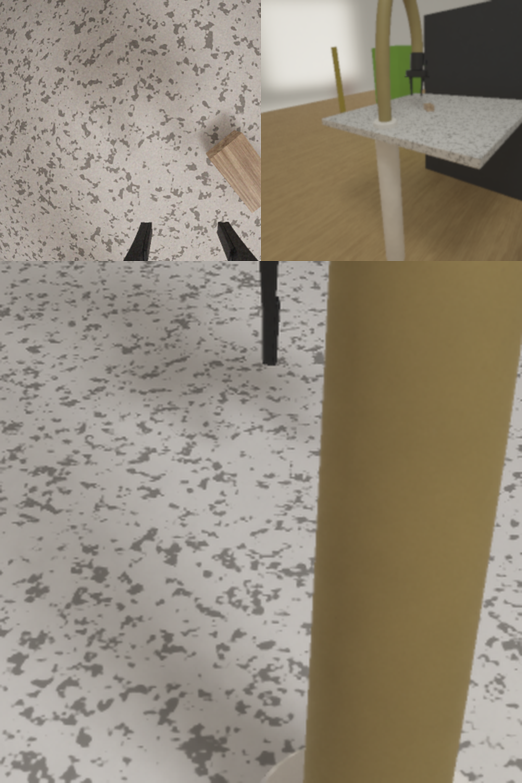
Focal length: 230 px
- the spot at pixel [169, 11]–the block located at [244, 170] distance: 15.5 cm
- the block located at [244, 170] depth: 16.0 cm
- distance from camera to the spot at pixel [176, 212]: 20.1 cm
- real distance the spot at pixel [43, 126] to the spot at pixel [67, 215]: 9.6 cm
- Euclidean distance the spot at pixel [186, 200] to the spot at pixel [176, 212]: 1.5 cm
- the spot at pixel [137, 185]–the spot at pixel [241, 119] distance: 11.3 cm
